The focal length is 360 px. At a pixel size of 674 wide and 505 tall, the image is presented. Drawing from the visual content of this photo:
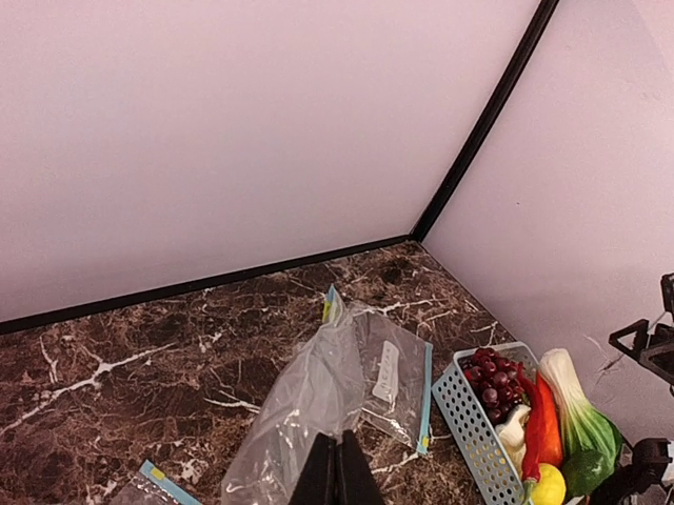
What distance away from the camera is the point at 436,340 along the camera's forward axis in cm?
63.9

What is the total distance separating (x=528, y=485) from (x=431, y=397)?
21.9 centimetres

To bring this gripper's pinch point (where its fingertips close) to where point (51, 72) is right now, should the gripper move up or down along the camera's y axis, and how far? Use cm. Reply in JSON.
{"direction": "up", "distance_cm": 22.2}

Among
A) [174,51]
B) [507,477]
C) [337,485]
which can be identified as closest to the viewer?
[337,485]

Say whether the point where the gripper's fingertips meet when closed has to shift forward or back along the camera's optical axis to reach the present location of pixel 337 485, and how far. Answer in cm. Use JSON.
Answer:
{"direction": "back", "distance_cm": 2.3}

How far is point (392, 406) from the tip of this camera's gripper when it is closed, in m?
0.439

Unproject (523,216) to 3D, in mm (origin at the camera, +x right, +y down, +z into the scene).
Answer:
(458, -88, 758)

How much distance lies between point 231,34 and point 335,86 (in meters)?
0.180

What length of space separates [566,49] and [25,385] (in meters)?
1.113

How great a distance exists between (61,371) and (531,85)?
1.008 m

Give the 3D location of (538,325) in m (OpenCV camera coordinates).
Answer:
(0.510, 0.173, 0.761)

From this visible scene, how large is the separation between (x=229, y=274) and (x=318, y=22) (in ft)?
1.322

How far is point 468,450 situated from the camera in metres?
0.443

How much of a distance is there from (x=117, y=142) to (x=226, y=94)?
136mm

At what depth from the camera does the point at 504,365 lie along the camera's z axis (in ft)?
1.432

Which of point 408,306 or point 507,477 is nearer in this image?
point 507,477

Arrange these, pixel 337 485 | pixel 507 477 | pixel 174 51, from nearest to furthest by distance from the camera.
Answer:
pixel 337 485 → pixel 174 51 → pixel 507 477

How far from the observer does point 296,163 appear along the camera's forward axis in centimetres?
52.6

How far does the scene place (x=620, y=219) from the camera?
58.7 cm

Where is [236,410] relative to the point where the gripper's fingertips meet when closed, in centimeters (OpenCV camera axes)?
(-11.4, 13.7, 31.0)

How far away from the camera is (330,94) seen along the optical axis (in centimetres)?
47.2

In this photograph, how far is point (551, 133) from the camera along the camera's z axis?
671 mm

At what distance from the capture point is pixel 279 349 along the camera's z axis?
1.636ft

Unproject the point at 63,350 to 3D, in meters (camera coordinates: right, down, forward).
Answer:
(-0.329, 0.121, 0.356)

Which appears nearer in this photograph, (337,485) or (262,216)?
(337,485)

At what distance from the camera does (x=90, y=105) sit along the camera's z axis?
0.932 ft

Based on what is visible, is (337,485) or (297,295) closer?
(337,485)
